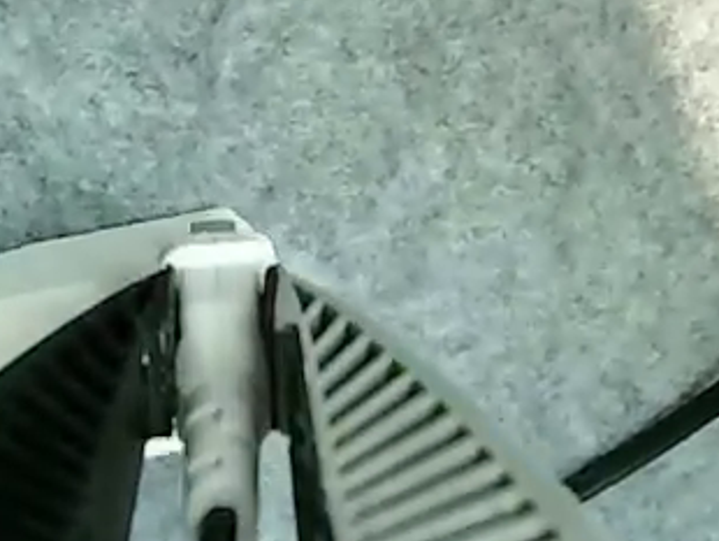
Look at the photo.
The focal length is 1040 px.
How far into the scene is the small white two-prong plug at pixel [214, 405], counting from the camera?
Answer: 12.9 cm.
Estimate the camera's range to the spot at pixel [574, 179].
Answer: 18.2 cm.
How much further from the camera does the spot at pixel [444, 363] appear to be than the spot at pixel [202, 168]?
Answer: 3.5 cm.
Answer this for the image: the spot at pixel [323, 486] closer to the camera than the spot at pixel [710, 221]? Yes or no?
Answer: Yes.
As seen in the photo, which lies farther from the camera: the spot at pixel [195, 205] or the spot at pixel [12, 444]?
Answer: The spot at pixel [195, 205].
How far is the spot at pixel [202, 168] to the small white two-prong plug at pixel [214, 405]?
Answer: 4.1 cm.
